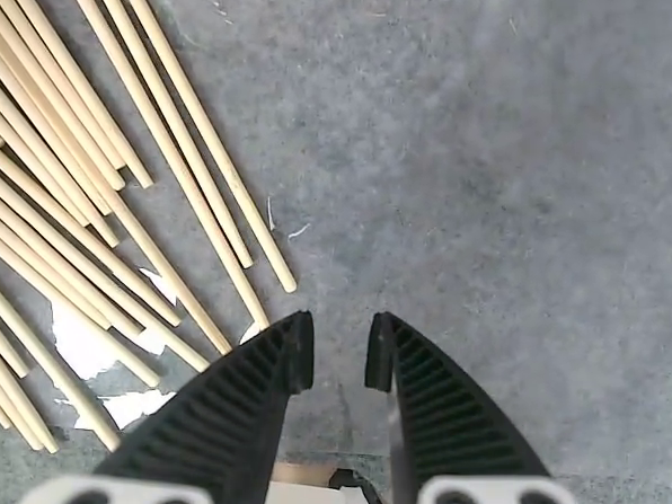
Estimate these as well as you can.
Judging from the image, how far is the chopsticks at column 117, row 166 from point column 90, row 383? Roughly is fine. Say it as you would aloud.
Ten centimetres.

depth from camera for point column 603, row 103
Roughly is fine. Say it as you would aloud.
Twenty-one centimetres.

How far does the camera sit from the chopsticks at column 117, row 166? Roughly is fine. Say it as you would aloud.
Twenty-one centimetres.

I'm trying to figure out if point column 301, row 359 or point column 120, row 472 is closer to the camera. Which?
Point column 120, row 472.

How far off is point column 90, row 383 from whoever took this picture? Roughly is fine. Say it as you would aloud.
Twenty-three centimetres.

